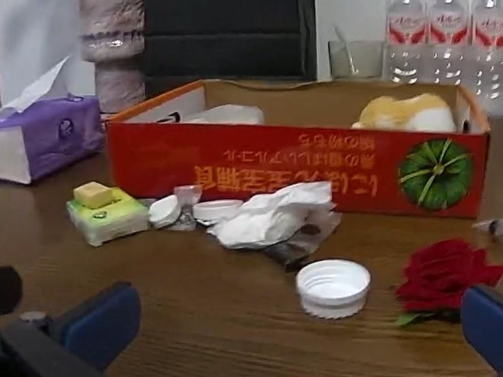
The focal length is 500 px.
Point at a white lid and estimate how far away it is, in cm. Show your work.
Pixel: (334, 288)
Endpoints: (296, 289), (369, 289)
Apparent size = 369 - 296 = 73 px
True size ~ 4.1 cm
Distance = focal length * true size / apparent size = 500 * 4.1 / 73 = 28.1 cm
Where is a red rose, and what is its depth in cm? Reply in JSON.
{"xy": [447, 275], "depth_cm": 25.3}
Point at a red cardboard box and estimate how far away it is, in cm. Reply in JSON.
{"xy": [301, 167], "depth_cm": 39.0}
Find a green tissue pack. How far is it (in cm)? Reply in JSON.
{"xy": [103, 217], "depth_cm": 35.3}
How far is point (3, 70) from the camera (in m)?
0.97
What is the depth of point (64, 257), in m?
0.33
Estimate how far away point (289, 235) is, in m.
0.34
